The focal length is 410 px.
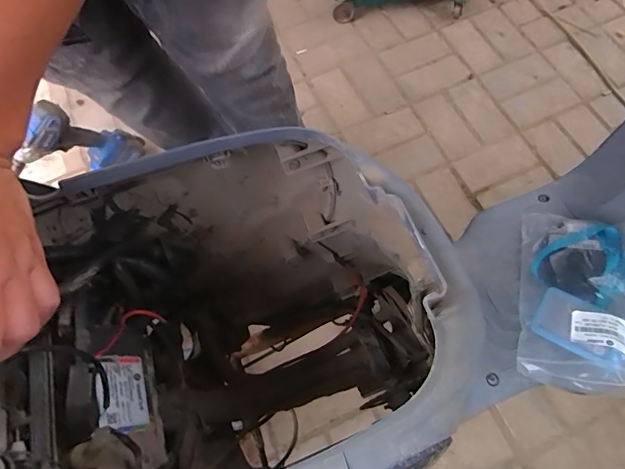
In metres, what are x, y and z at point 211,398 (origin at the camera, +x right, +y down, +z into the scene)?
(-0.123, 0.201, 0.517)

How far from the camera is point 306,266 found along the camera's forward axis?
0.534 m

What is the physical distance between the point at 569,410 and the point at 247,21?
0.830 meters

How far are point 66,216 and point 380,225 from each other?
0.276 metres

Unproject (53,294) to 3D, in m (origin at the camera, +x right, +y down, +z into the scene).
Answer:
(-0.155, 0.036, 0.261)

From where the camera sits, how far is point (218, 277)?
494 mm

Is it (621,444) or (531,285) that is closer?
(531,285)

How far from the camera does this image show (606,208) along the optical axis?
0.576 meters

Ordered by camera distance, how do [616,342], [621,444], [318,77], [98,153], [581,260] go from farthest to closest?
1. [318,77]
2. [98,153]
3. [621,444]
4. [581,260]
5. [616,342]

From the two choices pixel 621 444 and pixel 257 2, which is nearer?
pixel 257 2

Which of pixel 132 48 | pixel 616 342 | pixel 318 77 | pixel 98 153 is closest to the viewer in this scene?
pixel 616 342

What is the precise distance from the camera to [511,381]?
51.1 cm

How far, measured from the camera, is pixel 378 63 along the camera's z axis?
109.7cm

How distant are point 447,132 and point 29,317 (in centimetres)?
94.8

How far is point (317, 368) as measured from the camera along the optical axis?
21.99 inches

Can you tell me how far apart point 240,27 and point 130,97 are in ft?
0.704

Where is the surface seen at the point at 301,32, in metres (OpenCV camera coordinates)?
(-0.029, -0.569, 1.167)

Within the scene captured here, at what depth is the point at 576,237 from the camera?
0.544 metres

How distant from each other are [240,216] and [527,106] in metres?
0.900

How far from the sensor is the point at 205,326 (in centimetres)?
49.2

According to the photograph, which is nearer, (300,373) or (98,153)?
(300,373)

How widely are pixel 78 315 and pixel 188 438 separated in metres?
0.175

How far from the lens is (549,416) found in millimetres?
728
